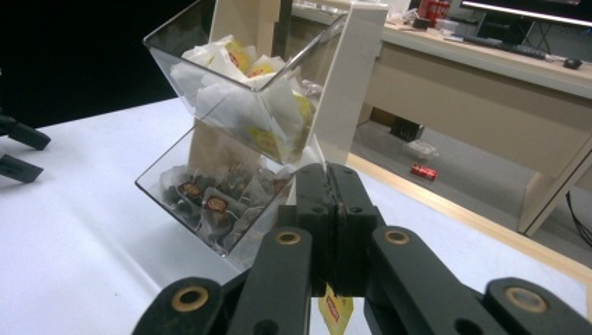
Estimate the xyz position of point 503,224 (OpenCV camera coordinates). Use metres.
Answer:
(1.040, 0.284, 1.507)

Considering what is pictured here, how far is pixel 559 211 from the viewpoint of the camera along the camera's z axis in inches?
66.59

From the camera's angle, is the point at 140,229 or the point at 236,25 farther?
the point at 140,229

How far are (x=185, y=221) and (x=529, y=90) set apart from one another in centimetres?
148.3

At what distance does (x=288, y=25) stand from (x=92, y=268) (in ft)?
0.992

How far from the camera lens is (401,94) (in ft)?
5.174

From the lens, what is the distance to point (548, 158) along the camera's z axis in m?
1.291

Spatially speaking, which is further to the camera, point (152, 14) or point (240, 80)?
point (152, 14)

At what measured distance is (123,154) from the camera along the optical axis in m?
0.447

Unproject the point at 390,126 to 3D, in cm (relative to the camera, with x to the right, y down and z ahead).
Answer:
(71.2, -30.8, 227.9)

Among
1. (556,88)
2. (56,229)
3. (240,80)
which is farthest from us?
(556,88)

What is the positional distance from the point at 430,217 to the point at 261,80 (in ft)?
1.090

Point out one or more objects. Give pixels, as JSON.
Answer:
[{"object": "yellow tag", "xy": [334, 310]}]

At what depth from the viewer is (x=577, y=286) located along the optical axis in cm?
35.6

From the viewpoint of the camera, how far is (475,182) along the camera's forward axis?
5.910 ft

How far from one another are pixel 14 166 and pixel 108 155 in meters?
0.107

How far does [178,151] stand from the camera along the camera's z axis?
30.6cm

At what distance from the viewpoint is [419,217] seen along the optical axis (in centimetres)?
42.3
